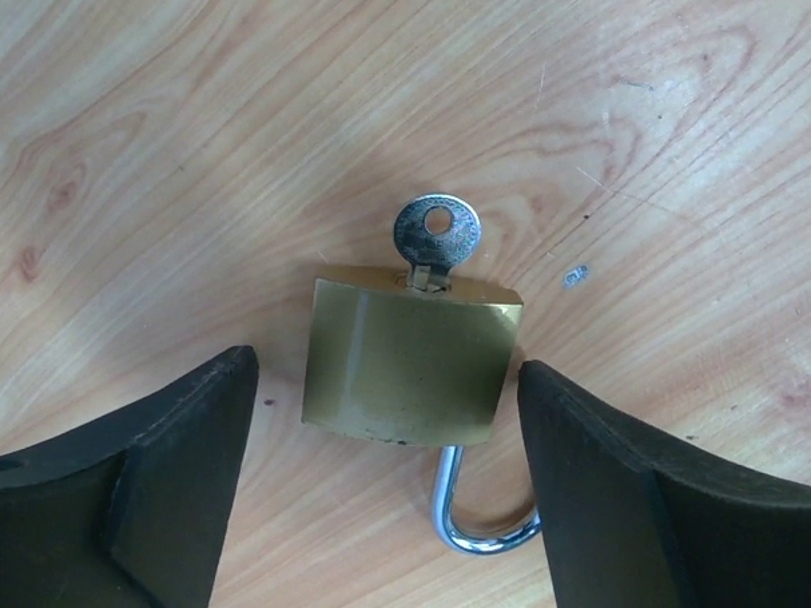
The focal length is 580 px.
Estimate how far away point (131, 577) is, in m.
0.080
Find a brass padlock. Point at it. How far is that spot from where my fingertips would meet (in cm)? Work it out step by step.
Where the fingertips would meet: at (385, 365), depth ≈ 14.9 cm
Brass padlock: at (414, 328), depth ≈ 12.9 cm
Forward = object depth - fingertip depth = 12.9 - 14.9 = -2.0 cm
Right of the fingertips ≈ 0.7 cm
Down from the fingertips ≈ -1.1 cm
Total distance = √(forward² + right² + down²) = √((-2.0)² + 0.7² + (-1.1)²) = 2.4 cm
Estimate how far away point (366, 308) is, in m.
0.128
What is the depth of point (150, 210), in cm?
13.7
